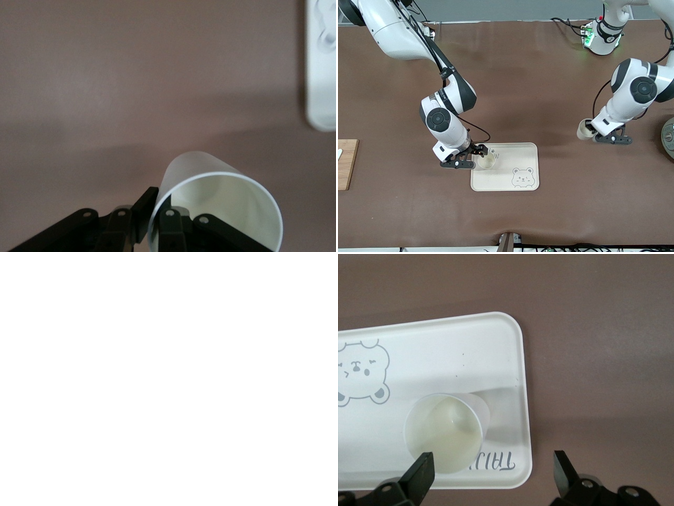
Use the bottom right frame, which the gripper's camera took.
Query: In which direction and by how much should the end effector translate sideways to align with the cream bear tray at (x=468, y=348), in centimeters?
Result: Best guess: 3.7cm to the left.
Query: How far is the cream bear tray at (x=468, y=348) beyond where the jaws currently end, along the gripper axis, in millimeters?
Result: The cream bear tray at (x=468, y=348): 109mm.
